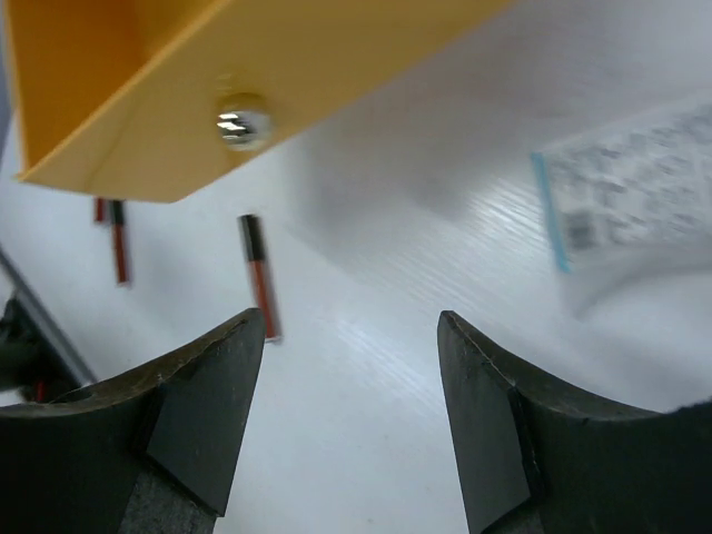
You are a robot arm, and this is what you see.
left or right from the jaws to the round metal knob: Left.
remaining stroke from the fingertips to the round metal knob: 3 inches.
